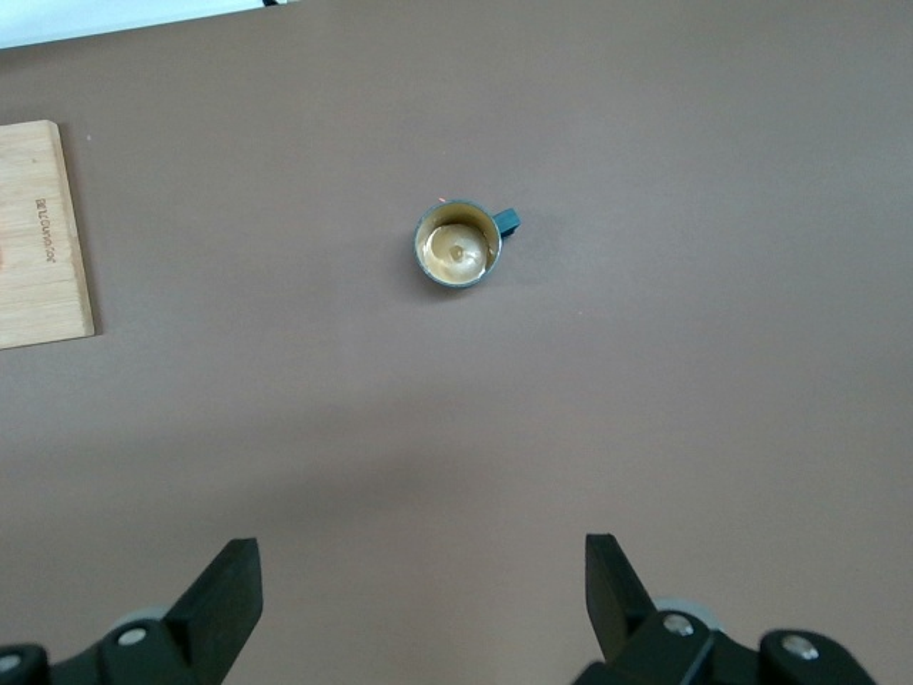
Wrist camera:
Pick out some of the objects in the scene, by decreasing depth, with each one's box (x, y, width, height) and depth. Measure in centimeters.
- wooden board: [0, 121, 94, 229]; 60.7 cm
- blue mug: [414, 200, 107, 88]; 60.5 cm

